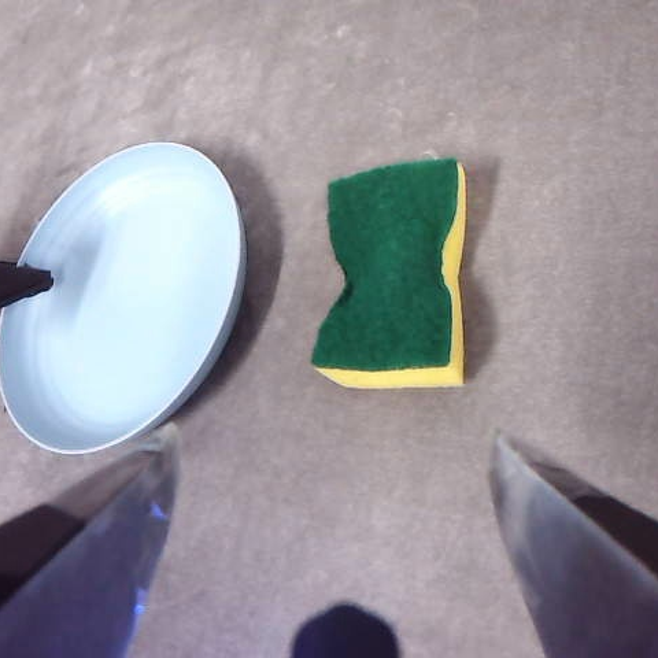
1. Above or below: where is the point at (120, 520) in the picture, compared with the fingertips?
below
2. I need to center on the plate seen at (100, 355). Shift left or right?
left
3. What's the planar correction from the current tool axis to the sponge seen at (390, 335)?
right 2.4 centimeters, down 2.7 centimeters
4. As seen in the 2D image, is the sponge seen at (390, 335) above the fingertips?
yes
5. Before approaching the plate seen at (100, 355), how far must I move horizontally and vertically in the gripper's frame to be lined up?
left 15.0 centimeters, down 8.8 centimeters
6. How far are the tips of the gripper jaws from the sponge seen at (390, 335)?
approximately 13.6 centimeters
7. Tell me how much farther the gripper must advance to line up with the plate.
approximately 24.9 centimeters
